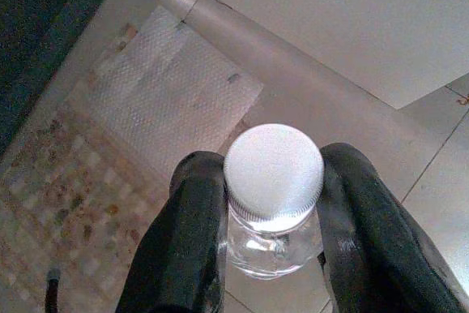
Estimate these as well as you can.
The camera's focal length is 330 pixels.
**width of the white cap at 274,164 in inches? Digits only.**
1.0

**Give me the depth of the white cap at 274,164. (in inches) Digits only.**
3.4

